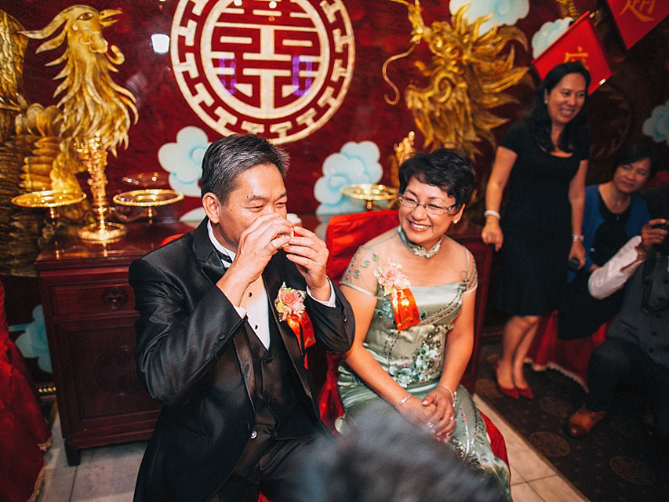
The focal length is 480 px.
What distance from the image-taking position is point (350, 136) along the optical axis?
2856 millimetres

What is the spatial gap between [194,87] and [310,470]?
6.48 feet

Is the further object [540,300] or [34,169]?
[540,300]

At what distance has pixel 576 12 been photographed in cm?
309

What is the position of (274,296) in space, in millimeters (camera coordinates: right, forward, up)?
(-198, 1579, -148)

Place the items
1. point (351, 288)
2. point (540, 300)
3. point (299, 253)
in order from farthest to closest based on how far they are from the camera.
1. point (540, 300)
2. point (351, 288)
3. point (299, 253)

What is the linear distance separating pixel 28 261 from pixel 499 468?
2443 millimetres

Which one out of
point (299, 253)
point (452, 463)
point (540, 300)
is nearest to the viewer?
point (452, 463)

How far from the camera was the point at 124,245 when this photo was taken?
220 cm

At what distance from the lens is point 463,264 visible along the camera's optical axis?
202cm

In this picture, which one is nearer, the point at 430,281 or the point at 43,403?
the point at 430,281

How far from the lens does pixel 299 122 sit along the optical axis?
8.94 feet

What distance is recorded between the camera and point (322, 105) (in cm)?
274

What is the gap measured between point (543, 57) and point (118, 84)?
2.52 metres

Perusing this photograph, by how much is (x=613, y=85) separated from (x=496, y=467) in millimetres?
2879

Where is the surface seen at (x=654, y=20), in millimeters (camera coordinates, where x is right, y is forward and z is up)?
(2125, 3222, 1530)

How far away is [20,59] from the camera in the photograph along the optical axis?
2.24 meters

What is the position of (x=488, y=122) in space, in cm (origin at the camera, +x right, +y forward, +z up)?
(100, 314, 83)

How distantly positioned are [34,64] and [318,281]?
1855 mm

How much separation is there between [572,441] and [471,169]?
1708 mm

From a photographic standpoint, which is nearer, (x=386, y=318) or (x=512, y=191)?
(x=386, y=318)

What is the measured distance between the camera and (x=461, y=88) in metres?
3.00

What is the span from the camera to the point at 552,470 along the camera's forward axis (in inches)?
94.7
